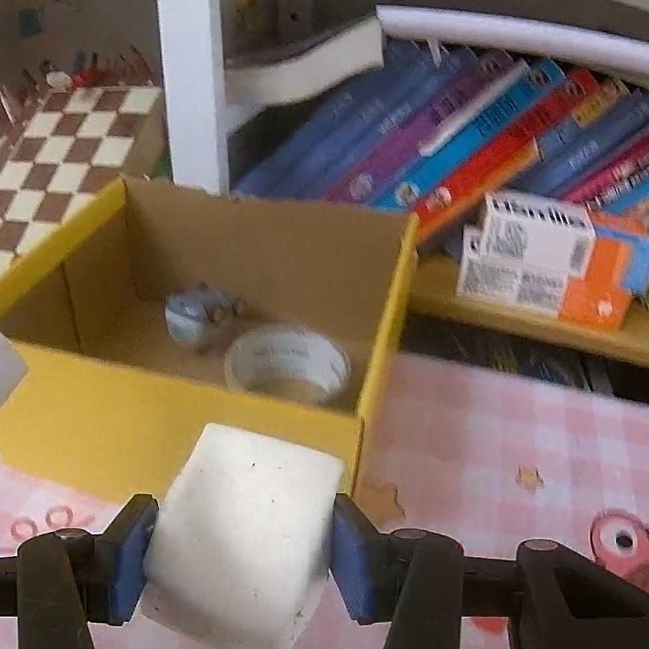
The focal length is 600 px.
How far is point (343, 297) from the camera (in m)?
0.455
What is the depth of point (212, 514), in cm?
12.7
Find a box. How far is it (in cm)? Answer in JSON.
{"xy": [128, 424], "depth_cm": 30.2}
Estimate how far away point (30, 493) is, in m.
0.365
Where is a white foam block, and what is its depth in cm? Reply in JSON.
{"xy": [245, 540], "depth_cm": 12.2}
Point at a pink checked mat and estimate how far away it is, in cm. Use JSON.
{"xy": [578, 464], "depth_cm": 36.8}
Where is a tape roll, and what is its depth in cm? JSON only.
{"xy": [286, 363], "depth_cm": 42.8}
